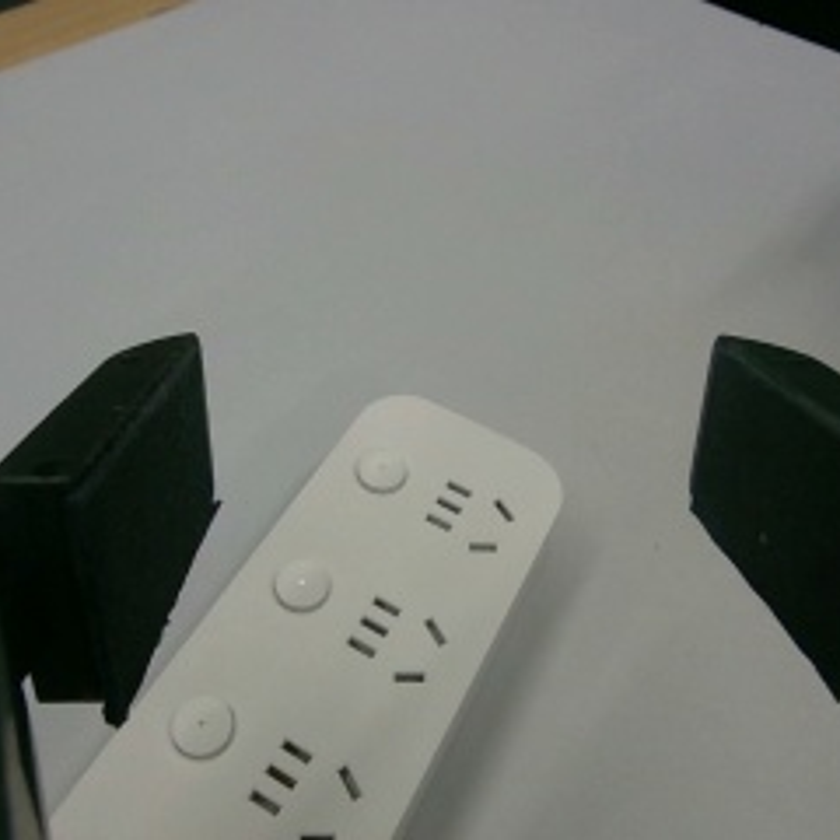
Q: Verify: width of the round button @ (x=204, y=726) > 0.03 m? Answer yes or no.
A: no
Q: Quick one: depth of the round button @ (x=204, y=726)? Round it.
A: ~0.18 m
